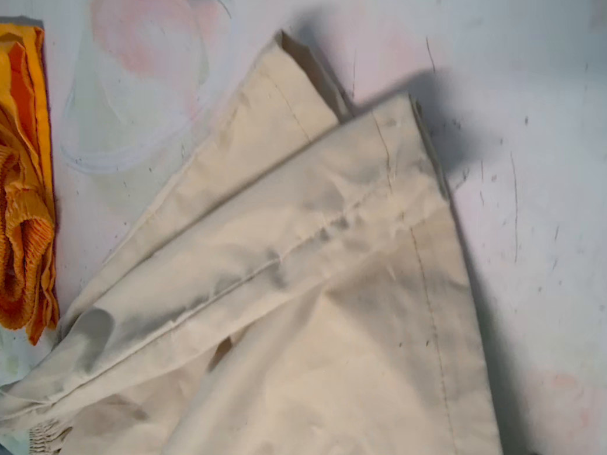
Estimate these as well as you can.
Can you tell how far the surface at <76, 84> is from the camera, in cm? Roughly is fine. -> approx. 44 centimetres
In this photo, does the surface at <230, 167> lie less than 60 centimetres from the point the shot was taken from? -> yes
distance camera the surface at <346, 371>
Give it in cm. Roughly is fine. -> approx. 23 centimetres
How far does the surface at <485, 430> lie from the point of view of this shot, in cm? Roughly is fine. -> approx. 18 centimetres
Need to know if the surface at <381, 436> is further from the camera than the surface at <457, 392>. -> yes
Quick check: how far is the surface at <230, 167> from the surface at <346, 371>, in cm? Roughly is fine. -> approx. 16 centimetres
Tell me the distance from the camera to the surface at <408, 450>. Give it in cm. Roughly is fine. -> approx. 21 centimetres
